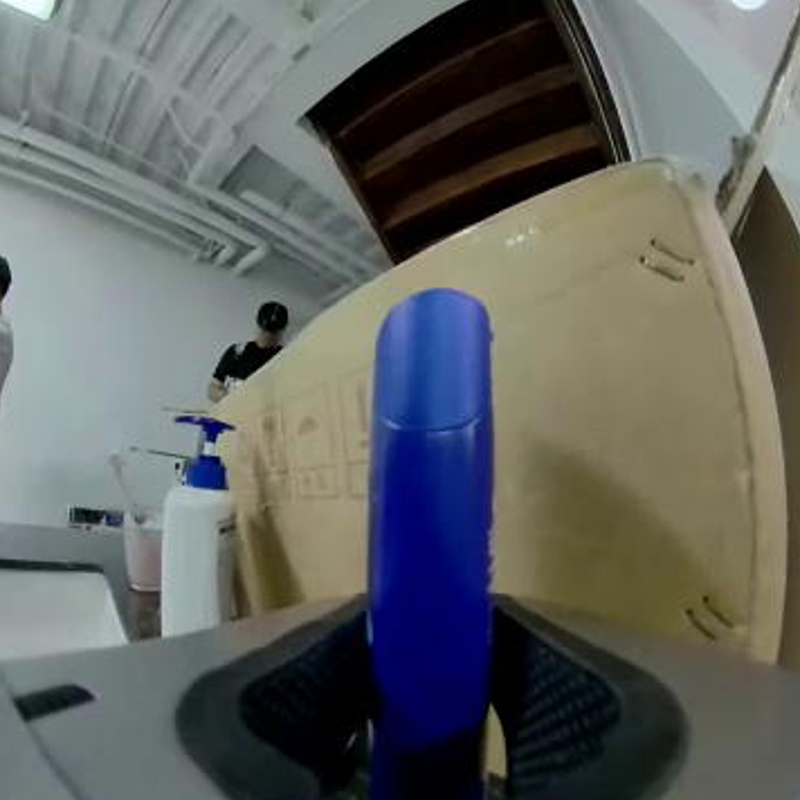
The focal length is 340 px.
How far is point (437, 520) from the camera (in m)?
0.07
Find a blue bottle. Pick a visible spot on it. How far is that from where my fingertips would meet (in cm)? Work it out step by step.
Where the fingertips would meet: at (409, 589), depth ≈ 10.7 cm
Blue bottle: at (432, 576), depth ≈ 6.8 cm
Forward = object depth - fingertip depth = 6.8 - 10.7 = -3.9 cm
Right of the fingertips ≈ 0.7 cm
Down from the fingertips ≈ -2.2 cm
Total distance = sqrt(forward^2 + right^2 + down^2) = sqrt((-3.9)^2 + 0.7^2 + (-2.2)^2) = 4.5 cm
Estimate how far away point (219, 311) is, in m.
2.31
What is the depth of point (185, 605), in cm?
19.2
